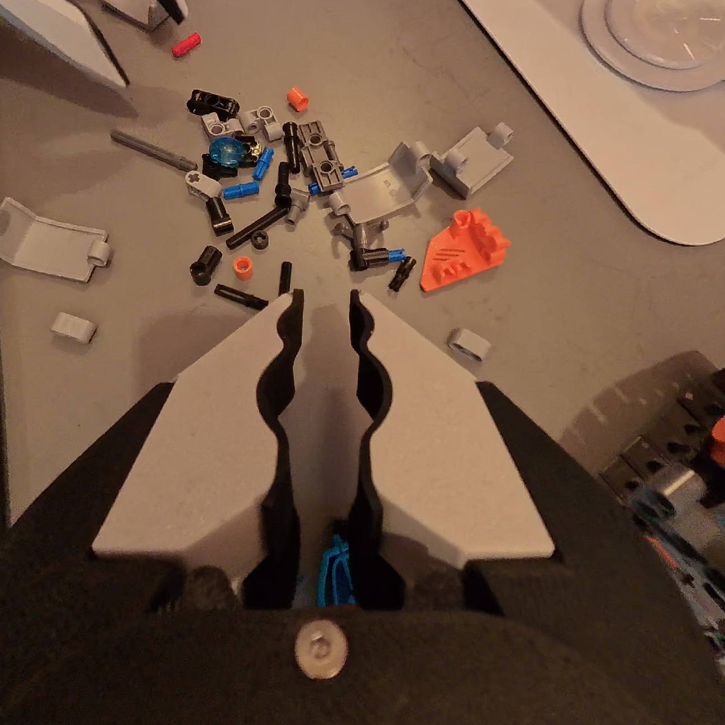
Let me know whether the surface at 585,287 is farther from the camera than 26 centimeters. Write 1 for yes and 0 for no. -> 0
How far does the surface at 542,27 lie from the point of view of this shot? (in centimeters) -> 24.2
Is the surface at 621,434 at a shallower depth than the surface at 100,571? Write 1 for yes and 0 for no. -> 0
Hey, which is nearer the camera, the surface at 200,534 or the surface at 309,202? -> surface at 200,534
